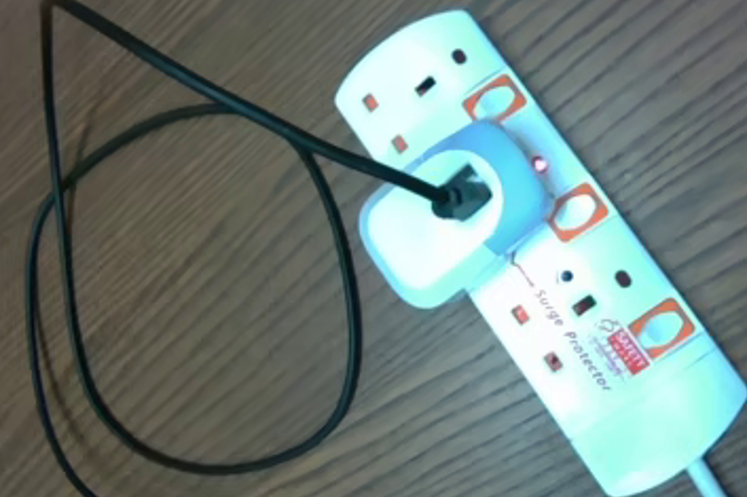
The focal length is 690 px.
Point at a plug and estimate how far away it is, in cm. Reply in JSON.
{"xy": [439, 242], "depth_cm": 24.5}
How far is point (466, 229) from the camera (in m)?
0.240
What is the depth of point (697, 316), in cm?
26.9
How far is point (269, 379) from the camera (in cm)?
34.5
